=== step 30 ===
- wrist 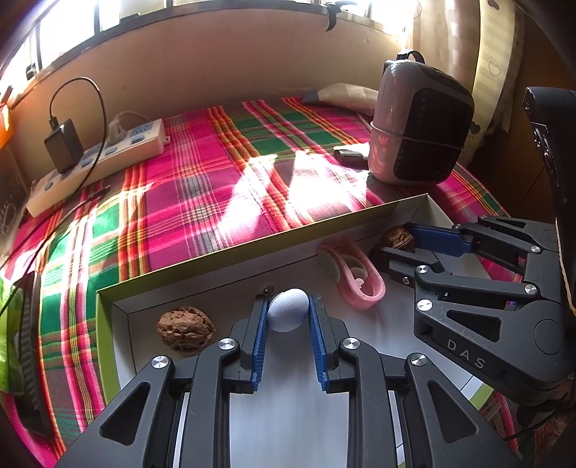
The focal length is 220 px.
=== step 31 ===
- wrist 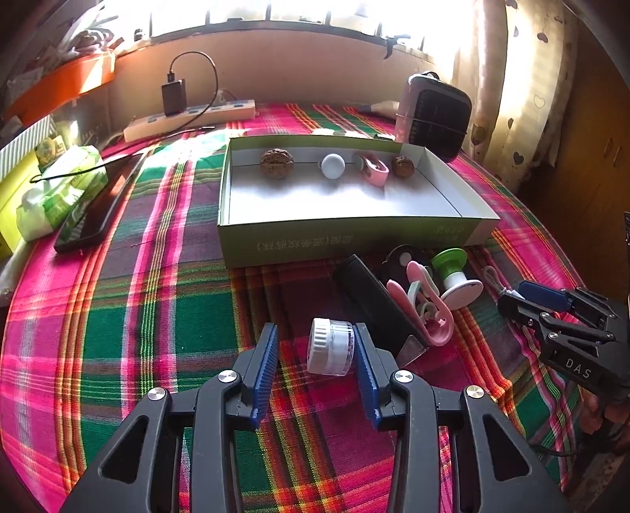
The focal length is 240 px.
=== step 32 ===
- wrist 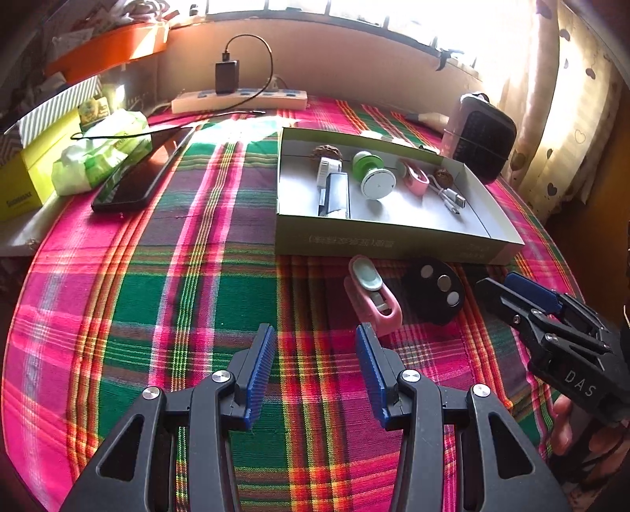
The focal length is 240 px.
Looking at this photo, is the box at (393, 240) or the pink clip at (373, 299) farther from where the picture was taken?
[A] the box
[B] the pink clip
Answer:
A
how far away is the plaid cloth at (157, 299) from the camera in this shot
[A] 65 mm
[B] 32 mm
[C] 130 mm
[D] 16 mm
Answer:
C
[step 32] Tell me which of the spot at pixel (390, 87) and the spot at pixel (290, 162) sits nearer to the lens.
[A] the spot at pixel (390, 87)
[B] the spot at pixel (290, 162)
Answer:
B
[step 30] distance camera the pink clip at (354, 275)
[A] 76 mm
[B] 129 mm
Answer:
B
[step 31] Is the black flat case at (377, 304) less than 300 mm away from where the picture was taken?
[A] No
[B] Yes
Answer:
B
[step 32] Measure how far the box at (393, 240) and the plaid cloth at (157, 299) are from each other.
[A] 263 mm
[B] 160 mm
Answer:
B
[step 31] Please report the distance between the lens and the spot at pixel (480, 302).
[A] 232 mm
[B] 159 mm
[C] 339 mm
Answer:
B
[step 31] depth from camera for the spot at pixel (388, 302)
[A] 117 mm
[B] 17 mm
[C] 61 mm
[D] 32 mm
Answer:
A
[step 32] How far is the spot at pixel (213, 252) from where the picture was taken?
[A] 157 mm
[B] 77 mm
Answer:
A
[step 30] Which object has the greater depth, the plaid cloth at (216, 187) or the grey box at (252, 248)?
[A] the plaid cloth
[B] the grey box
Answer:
A
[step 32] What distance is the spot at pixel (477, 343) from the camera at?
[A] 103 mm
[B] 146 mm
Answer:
B
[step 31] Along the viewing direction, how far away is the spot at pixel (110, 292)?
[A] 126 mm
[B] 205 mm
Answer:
A
